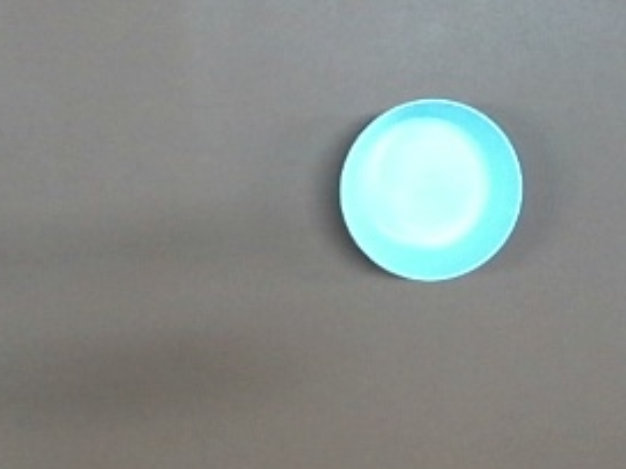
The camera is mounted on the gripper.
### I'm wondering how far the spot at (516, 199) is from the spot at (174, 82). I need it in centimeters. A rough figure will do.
25

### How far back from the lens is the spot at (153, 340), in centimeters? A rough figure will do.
65

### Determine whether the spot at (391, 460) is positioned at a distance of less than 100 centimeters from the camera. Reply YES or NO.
YES

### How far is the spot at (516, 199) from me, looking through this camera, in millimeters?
608

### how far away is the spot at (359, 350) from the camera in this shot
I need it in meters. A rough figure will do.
0.66

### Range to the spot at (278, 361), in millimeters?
656

